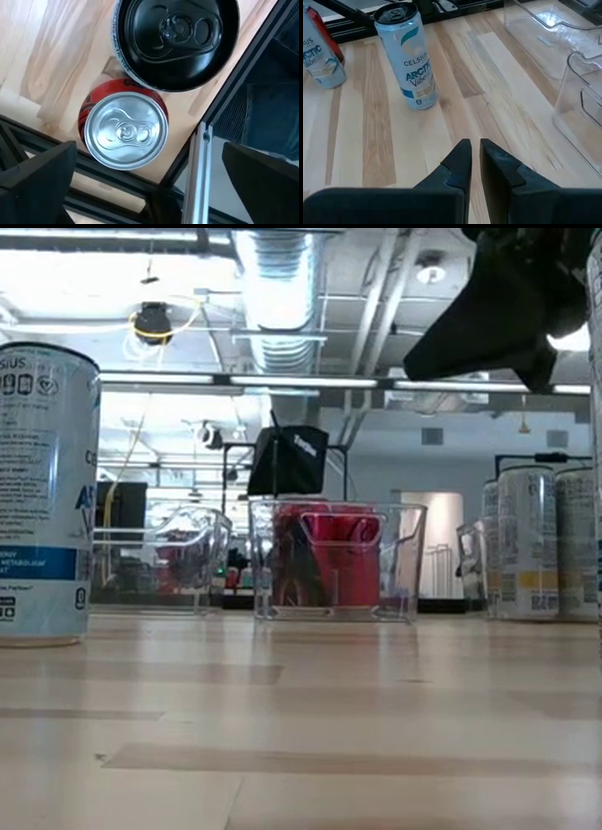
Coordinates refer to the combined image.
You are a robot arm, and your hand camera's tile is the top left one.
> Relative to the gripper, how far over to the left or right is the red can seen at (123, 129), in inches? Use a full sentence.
The left/right displacement of the red can seen at (123, 129) relative to the tool tip is 0.6 inches to the left.
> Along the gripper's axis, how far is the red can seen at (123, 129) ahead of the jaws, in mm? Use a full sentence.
Counting only the direction the gripper points, the red can seen at (123, 129) is ahead of the jaw tips by 20 millimeters.
